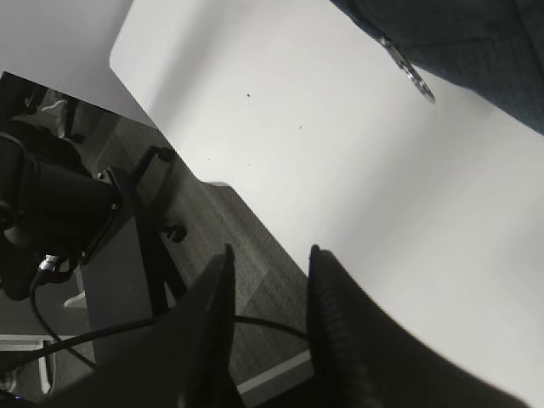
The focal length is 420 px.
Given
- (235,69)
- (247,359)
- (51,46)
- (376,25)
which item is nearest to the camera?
(376,25)

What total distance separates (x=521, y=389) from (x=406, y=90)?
7.83 inches

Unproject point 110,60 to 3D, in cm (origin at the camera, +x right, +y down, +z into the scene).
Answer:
(-30.4, -23.7, 77.8)

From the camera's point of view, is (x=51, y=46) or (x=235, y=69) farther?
(x=51, y=46)

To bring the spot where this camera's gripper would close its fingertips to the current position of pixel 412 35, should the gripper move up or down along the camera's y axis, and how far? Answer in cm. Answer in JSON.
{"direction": "up", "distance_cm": 9.3}

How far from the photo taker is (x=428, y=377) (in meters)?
0.06

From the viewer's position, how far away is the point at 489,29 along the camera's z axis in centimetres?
16.5

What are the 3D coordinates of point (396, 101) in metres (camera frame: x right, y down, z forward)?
(0.090, -0.064, 0.309)

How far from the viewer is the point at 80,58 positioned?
78.4cm

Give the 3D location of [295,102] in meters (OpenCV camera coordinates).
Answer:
(0.020, -0.079, 0.384)

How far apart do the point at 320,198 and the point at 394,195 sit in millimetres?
65

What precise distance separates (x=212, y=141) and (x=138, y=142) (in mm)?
2310

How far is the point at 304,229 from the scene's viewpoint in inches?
13.42

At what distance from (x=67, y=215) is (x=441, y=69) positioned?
416 mm

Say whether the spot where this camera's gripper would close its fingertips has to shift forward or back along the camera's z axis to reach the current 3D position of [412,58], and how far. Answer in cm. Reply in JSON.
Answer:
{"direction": "forward", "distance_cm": 9.3}

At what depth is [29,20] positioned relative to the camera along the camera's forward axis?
714mm

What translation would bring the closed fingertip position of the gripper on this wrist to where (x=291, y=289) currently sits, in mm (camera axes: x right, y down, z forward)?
(63, 339, 1387)

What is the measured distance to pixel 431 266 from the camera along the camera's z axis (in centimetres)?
26.3

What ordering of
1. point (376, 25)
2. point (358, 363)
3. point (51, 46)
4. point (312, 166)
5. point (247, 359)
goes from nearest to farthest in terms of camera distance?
1. point (358, 363)
2. point (376, 25)
3. point (312, 166)
4. point (51, 46)
5. point (247, 359)

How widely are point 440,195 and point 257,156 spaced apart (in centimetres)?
18.5

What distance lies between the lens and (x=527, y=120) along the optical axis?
225 mm

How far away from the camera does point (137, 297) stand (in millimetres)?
440

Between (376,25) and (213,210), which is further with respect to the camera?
(213,210)

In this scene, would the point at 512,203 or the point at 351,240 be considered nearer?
the point at 512,203

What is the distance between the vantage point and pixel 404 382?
2.42 inches

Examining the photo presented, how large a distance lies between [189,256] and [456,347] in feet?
6.03

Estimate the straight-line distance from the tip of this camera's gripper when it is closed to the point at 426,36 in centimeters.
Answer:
12.9
